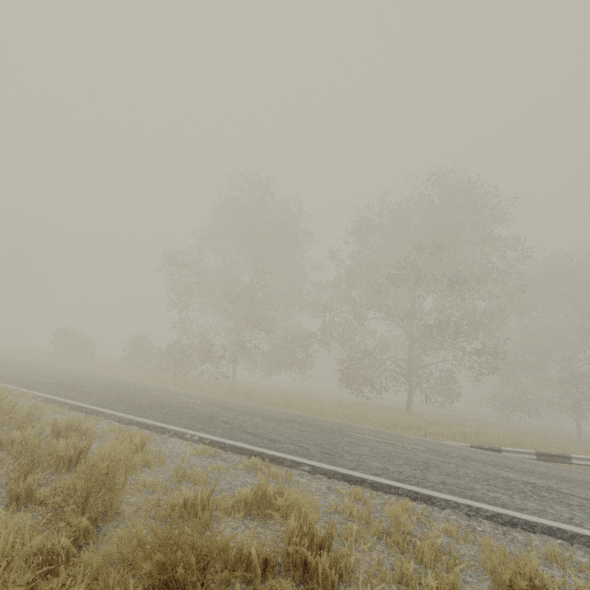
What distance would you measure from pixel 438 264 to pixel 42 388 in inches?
725

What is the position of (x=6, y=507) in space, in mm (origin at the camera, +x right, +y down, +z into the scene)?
(-2930, 2161, 3000)

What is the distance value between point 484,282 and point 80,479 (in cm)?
2288

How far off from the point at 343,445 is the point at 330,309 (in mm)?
16498

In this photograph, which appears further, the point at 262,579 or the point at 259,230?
the point at 259,230

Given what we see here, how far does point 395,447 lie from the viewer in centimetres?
773

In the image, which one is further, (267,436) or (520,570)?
(267,436)

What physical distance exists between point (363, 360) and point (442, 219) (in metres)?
11.4

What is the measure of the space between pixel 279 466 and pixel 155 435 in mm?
2792

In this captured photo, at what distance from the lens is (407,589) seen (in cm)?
261

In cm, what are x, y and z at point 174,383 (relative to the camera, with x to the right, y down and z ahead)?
(-728, 538, 1784)

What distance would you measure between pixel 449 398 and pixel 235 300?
63.3 feet

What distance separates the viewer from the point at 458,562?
2.89 meters

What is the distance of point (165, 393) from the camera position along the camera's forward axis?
38.4 feet

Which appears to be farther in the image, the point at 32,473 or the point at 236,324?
the point at 236,324

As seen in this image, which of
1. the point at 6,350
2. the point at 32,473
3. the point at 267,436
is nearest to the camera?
the point at 32,473

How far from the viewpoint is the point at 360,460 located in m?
6.06

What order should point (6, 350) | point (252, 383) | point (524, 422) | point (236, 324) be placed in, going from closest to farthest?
point (236, 324) < point (6, 350) < point (252, 383) < point (524, 422)

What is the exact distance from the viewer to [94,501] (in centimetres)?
287

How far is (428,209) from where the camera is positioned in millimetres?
22406

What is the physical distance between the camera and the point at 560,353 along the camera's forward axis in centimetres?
2717

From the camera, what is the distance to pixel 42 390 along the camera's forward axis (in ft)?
28.3
